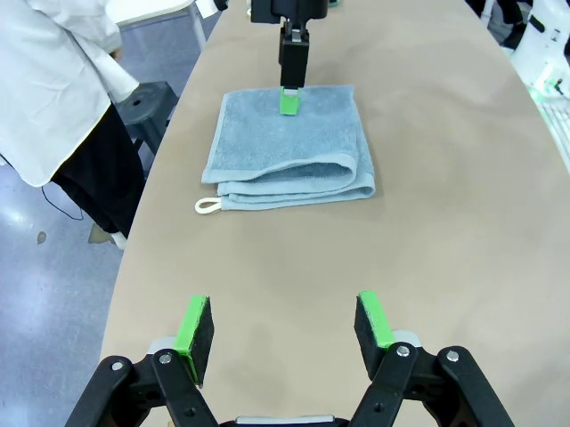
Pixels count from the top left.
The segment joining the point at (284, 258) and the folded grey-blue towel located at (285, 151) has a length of 13.7 cm.
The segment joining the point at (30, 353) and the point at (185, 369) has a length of 173.5 cm.
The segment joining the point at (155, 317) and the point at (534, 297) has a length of 40.8 cm.
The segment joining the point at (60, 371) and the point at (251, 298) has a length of 141.3 cm.
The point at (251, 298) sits 30.8 cm from the camera.
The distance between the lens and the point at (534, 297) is 26.9 cm.
